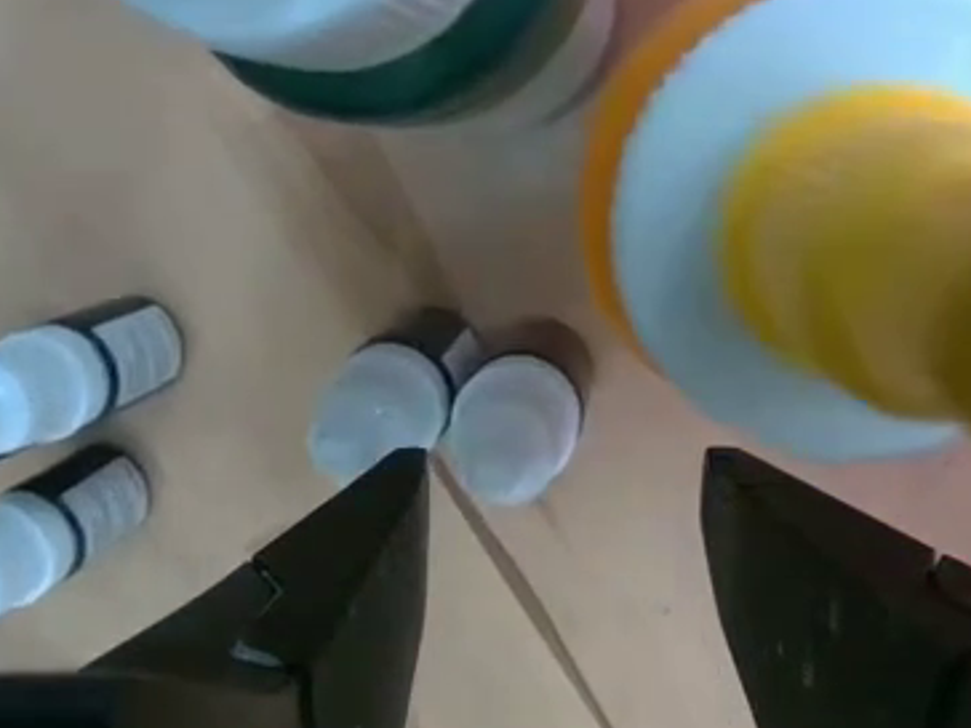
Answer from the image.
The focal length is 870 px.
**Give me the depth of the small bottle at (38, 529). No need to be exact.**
approx. 140 millimeters

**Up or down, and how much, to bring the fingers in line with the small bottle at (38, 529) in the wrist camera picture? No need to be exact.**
down by 21 millimeters

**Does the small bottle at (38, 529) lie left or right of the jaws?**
left

